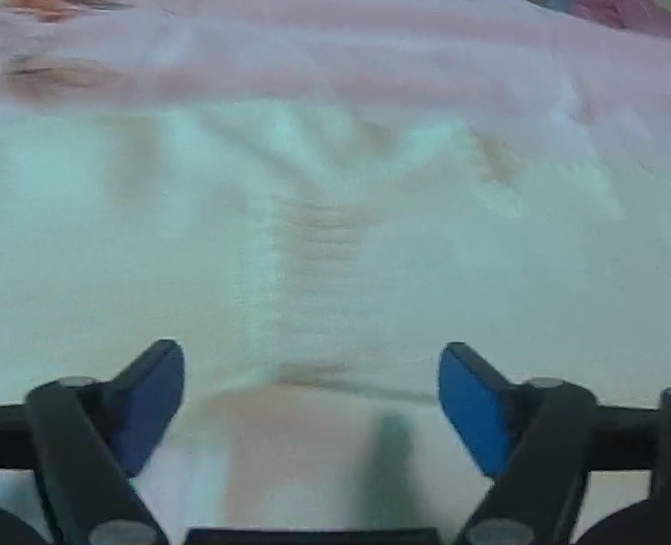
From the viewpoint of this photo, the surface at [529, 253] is 251 millimetres away.
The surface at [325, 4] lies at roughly 371 millimetres from the camera.
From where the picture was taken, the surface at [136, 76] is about 271 millimetres away.
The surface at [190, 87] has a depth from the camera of 275 millimetres.
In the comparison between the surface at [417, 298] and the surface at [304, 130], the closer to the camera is the surface at [417, 298].
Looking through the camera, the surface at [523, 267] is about 243 millimetres away.
